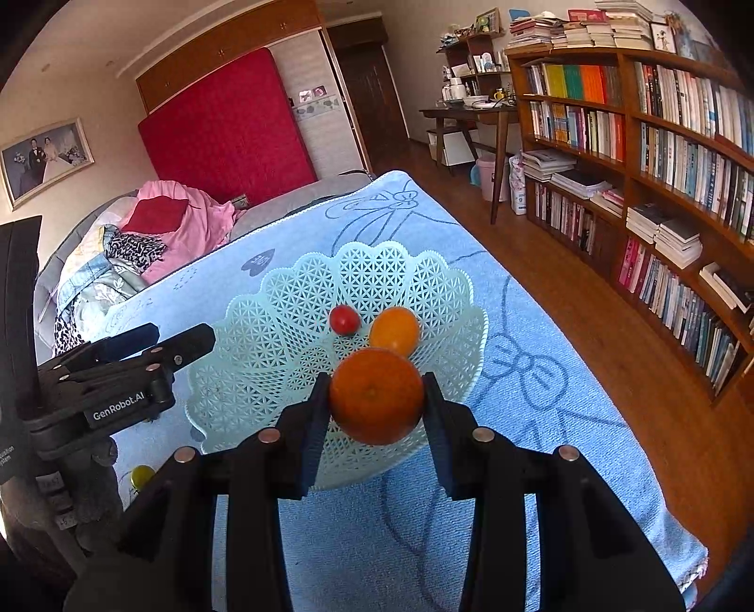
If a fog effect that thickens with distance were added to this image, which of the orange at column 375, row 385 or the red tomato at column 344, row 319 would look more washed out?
The red tomato
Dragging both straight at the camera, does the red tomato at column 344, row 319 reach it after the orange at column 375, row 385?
Yes
